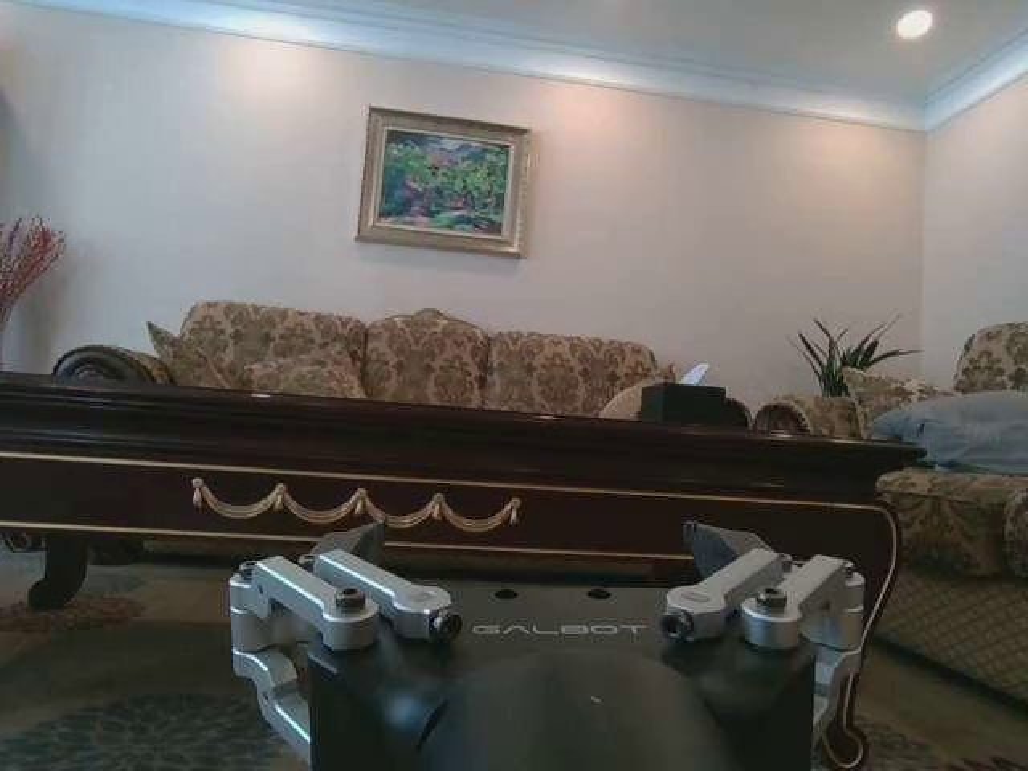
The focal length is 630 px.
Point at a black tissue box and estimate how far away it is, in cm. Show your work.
Pixel: (669, 402)
Opposite edges: (642, 401), (728, 406)
Apparent span = sqrt((728 - 642)^2 + (406 - 401)^2) = 86 px
True span ≈ 15.9 cm
Distance from the camera = focal length * true span / apparent span = 630 * 15.9 / 86 = 116.5 cm
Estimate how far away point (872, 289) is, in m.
3.30
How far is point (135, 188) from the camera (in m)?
2.85
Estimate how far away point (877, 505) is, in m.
0.97
